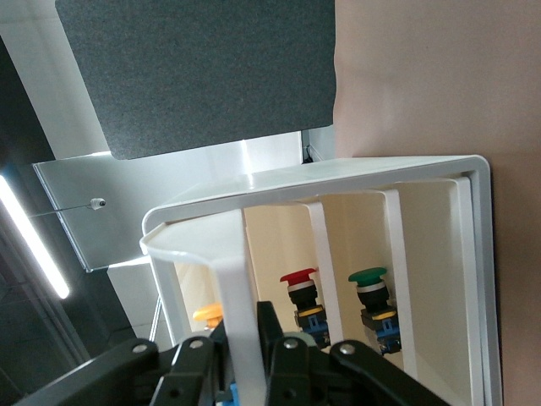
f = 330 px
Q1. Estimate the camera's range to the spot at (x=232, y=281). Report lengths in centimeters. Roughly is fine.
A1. 13 cm.

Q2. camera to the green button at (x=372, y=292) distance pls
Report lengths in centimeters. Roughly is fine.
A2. 32 cm.

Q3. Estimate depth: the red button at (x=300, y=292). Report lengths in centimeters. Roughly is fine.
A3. 33 cm.

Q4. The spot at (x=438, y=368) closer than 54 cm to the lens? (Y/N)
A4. Y.

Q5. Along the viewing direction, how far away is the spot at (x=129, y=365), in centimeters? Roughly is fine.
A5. 10 cm.

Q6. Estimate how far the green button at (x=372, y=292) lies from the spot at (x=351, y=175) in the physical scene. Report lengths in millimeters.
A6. 124 mm.

